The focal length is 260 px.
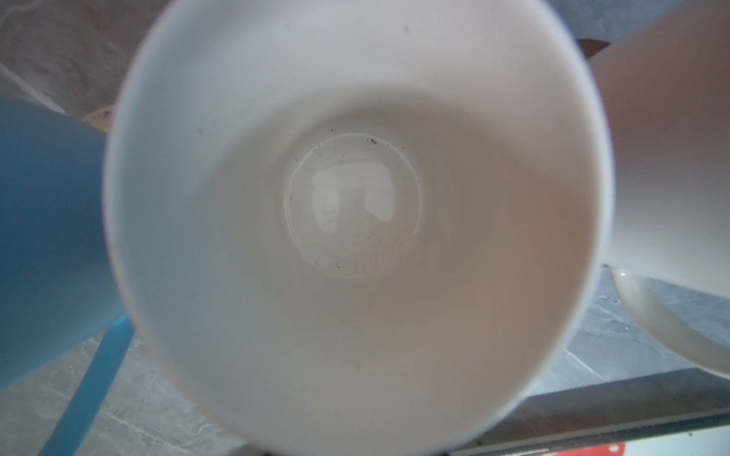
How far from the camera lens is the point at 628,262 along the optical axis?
8.5 centimetres

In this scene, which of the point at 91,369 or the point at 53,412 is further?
the point at 53,412

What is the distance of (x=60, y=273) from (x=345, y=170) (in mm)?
96

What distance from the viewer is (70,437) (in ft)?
0.286

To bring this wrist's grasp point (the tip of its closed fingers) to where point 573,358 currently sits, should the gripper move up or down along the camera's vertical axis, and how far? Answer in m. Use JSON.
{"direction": "down", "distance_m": 0.024}

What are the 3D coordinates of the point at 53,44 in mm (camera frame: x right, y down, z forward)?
(-157, -87, 132)

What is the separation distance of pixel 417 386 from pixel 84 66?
206 millimetres

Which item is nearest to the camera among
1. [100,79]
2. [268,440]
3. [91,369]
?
[268,440]

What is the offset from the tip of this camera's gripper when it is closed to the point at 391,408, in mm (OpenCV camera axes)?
(8, -14, -40)

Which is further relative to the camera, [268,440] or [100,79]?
[100,79]

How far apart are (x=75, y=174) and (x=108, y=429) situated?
16.8 centimetres

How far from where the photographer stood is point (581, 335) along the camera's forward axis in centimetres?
15.0

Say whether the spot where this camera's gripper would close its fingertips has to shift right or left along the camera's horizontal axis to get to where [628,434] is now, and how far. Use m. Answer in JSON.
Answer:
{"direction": "right", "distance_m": 0.148}

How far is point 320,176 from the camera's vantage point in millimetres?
122

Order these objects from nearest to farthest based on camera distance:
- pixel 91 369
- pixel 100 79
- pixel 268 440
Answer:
1. pixel 268 440
2. pixel 91 369
3. pixel 100 79

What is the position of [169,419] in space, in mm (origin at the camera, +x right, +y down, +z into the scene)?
(-110, 109, 152)

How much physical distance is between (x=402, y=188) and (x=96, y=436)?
8.82 inches

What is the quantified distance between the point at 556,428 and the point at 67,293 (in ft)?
0.744

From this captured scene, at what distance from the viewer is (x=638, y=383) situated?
0.502 ft

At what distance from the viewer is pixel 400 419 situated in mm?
51

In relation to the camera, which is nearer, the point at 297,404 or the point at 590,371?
the point at 297,404

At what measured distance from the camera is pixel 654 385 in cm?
15.3

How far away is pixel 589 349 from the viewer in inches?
5.93

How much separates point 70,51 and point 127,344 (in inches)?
5.65

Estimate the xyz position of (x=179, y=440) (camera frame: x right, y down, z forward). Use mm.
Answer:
(-105, 121, 153)

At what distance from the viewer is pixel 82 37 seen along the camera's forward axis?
13.2 cm

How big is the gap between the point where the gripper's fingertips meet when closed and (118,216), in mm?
83
